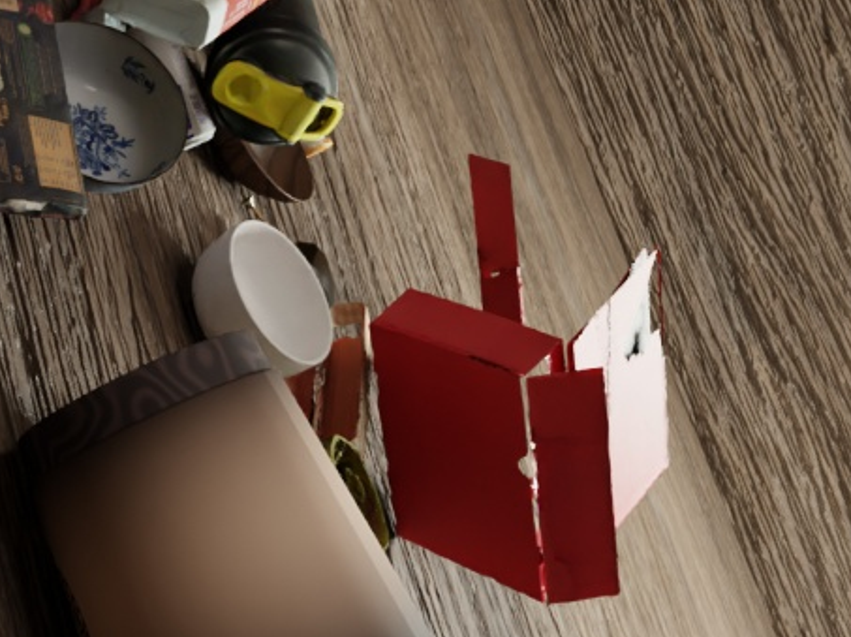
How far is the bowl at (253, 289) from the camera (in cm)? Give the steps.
Endpoints: (279, 230), (279, 374)
Physical size ≈ 9.5 cm
Size in pixels = 374 - 230 = 144 px
Focal length ≈ 1720 px
Depth = focal length * physical size / size in pixels = 1720 * 9.5 / 144 = 113.5 cm
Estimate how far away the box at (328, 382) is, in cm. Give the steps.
Endpoints: (342, 303), (325, 443)
Physical size ≈ 10.1 cm
Size in pixels = sqrt((342 - 325)^2 + (443 - 303)^2) = 141 px
Depth = focal length * physical size / size in pixels = 1720 * 10.1 / 141 = 123.2 cm
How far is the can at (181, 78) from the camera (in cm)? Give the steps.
Endpoints: (138, 28), (195, 149)
Physical size ≈ 9.6 cm
Size in pixels = sqrt((195 - 138)^2 + (149 - 28)^2) = 134 px
Depth = focal length * physical size / size in pixels = 1720 * 9.6 / 134 = 123.2 cm
